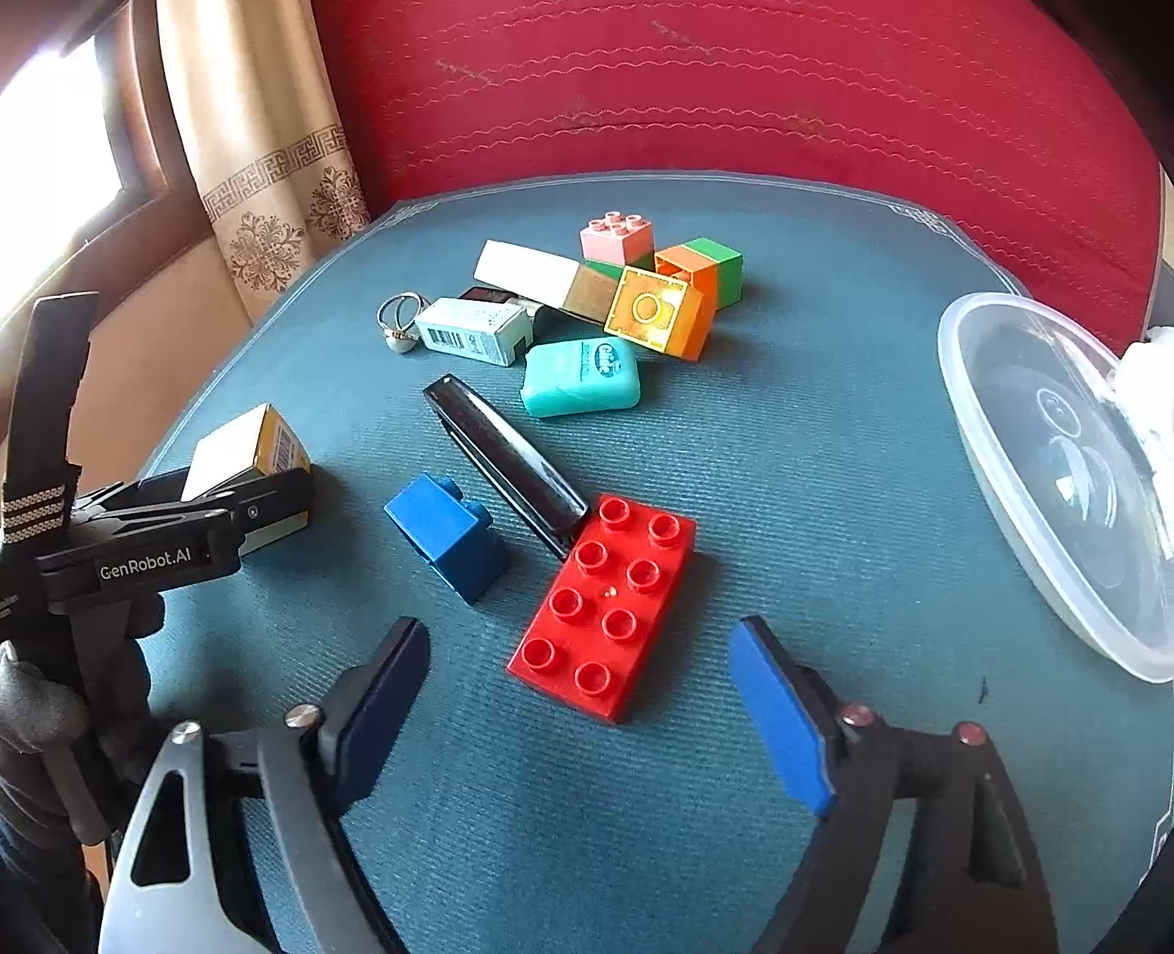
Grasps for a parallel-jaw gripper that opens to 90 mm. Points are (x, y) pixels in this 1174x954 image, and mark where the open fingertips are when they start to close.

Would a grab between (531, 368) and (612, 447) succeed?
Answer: No

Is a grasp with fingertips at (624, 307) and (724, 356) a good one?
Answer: Yes

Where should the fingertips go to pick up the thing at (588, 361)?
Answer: [[602, 310], [729, 365]]

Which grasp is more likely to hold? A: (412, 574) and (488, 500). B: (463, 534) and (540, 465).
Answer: A

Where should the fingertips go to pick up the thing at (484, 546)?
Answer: [[413, 592], [509, 506]]

